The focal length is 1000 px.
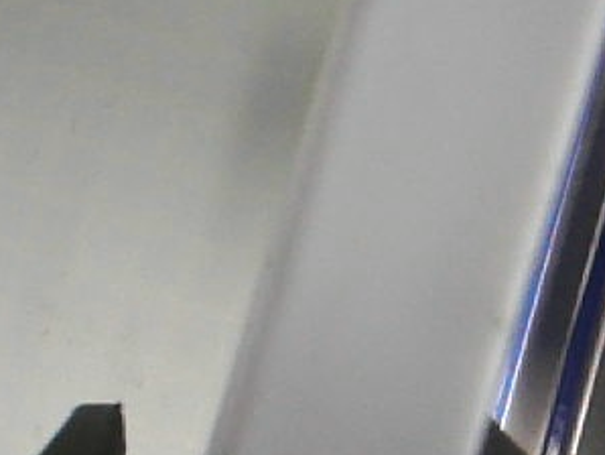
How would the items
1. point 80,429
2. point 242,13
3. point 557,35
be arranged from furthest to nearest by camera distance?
point 242,13
point 80,429
point 557,35

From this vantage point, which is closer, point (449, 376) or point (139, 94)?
point (449, 376)

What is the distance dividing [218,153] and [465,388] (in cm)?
21.6

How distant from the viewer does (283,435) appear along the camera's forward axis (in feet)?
0.242

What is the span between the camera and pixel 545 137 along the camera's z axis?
0.240 ft

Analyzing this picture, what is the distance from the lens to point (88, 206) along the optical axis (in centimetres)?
29.5

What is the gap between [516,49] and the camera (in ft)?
0.240

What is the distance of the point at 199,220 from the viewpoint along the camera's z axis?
0.940 ft

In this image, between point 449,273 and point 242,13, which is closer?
point 449,273

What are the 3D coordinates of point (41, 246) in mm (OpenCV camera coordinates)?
(-78, 6, 298)

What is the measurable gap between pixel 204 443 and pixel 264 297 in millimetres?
207

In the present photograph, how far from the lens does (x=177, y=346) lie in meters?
0.283

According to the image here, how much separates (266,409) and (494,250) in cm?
2.0

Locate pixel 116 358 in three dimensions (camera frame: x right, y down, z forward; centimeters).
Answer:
(-5.4, 3.8, 29.0)

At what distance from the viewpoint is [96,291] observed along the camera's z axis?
0.293 meters

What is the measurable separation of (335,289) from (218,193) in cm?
21.2

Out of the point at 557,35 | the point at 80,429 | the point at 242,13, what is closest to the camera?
the point at 557,35

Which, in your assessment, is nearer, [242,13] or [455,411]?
[455,411]

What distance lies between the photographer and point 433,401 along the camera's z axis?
7.6 cm

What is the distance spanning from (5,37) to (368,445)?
10.16 inches

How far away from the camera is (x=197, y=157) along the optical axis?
28.8 cm

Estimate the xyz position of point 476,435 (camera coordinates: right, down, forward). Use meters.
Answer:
(0.013, 0.016, 0.078)

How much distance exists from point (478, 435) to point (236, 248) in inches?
7.96
